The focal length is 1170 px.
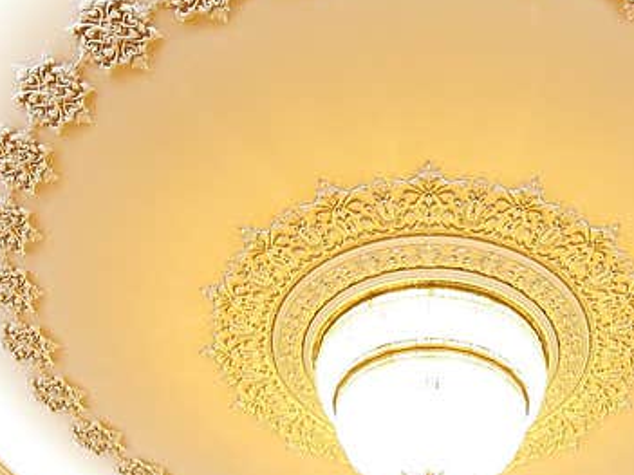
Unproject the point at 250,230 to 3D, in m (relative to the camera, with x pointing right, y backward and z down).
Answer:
(-0.33, -5.92, -0.04)

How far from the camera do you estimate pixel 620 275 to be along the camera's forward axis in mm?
5993

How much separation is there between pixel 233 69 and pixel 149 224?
1.02 meters

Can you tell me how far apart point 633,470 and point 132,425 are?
3033mm

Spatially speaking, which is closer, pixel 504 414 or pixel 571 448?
pixel 504 414

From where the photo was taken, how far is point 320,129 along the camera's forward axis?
18.2 ft

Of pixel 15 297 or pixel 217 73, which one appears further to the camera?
pixel 15 297

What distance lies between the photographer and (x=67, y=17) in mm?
5242

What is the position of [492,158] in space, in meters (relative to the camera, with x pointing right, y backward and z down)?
(0.85, -5.61, -0.38)

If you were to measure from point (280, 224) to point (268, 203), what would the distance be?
138 mm

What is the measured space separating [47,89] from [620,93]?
2617 mm

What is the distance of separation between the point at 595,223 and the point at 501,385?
0.95m

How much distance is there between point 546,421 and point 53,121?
322 centimetres

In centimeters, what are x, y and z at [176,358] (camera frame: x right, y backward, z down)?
(-78, -657, 67)

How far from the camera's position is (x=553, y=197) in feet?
18.8

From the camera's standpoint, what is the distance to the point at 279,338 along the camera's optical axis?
6323 millimetres

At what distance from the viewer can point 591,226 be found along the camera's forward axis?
5804 mm

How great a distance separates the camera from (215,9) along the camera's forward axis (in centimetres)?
514

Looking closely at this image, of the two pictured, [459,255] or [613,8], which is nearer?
[613,8]

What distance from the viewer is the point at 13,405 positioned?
689 cm

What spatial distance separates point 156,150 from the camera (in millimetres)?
5639
